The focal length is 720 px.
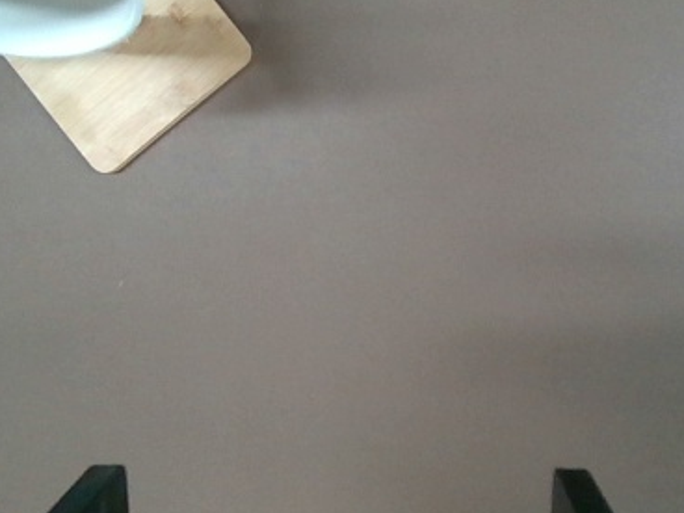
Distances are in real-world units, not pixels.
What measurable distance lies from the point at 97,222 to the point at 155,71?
0.435 ft

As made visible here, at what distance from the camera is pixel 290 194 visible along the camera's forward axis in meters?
0.586

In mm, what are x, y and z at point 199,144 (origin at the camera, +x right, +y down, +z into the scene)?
(-114, -91, 589)

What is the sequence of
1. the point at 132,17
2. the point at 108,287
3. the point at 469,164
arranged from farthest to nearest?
the point at 108,287
the point at 469,164
the point at 132,17

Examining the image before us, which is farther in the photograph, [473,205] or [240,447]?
[240,447]

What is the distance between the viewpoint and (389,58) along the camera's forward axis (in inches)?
22.32

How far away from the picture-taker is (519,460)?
59.1cm

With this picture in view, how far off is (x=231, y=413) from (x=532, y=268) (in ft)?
0.904

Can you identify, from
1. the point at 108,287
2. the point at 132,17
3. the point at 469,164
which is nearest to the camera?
the point at 132,17

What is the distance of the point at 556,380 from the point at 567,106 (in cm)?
22.1

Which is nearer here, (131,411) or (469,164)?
(469,164)

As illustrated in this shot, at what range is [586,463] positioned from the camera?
58.6 cm

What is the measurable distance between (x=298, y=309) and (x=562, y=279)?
0.215 meters

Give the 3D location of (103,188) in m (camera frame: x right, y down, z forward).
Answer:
(-0.195, -0.056, 0.600)

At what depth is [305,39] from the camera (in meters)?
0.572

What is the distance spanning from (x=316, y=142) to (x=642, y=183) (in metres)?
0.262

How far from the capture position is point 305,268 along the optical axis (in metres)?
0.591

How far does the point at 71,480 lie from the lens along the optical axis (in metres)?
0.630

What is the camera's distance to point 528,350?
58.1 centimetres

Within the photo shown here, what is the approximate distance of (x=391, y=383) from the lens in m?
0.594

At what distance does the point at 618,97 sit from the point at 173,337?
1.341 feet

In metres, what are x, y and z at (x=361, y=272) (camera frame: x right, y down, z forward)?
(0.016, 0.012, 0.587)
